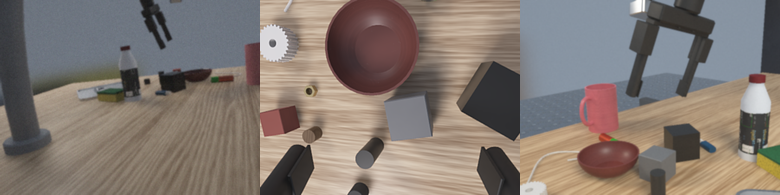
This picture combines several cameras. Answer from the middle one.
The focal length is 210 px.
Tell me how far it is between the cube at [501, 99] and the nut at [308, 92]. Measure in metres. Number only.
0.250

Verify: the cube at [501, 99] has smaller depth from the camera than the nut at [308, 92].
Yes

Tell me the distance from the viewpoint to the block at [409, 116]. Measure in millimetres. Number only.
233

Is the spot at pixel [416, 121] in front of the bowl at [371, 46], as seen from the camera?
Yes

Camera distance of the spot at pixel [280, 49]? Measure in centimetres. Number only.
28.6

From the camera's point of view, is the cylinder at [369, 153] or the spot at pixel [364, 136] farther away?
spot at pixel [364, 136]

